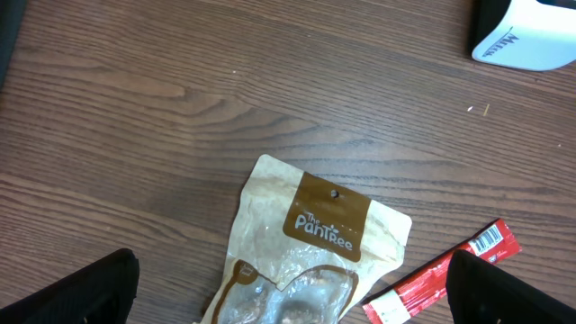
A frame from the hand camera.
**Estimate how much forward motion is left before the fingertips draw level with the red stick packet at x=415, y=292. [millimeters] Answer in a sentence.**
Moving straight along its axis, the tool tip reaches the level of the red stick packet at x=415, y=292 after 116 mm.

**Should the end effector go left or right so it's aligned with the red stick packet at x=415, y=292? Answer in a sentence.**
With respect to the fingers, the red stick packet at x=415, y=292 is located on the right.

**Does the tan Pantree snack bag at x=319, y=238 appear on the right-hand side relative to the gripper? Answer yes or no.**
Yes

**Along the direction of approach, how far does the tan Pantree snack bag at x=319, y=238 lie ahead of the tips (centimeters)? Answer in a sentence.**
Moving straight along its axis, the tool tip reaches the level of the tan Pantree snack bag at x=319, y=238 after 12.3 cm.

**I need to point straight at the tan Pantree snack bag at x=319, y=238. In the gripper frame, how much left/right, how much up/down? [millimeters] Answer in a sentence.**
Aligning the claw with the tan Pantree snack bag at x=319, y=238 in the end effector's frame takes 26 mm right and 93 mm down.

